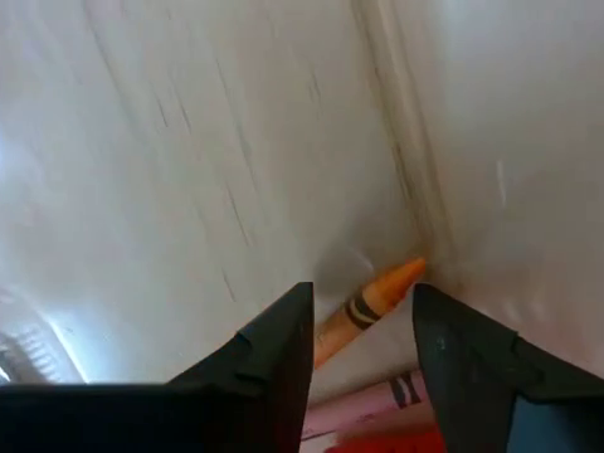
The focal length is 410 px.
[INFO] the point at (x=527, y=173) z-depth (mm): 93
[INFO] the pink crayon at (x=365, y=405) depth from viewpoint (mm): 122
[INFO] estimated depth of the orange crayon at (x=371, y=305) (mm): 106
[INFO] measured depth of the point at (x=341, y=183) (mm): 100
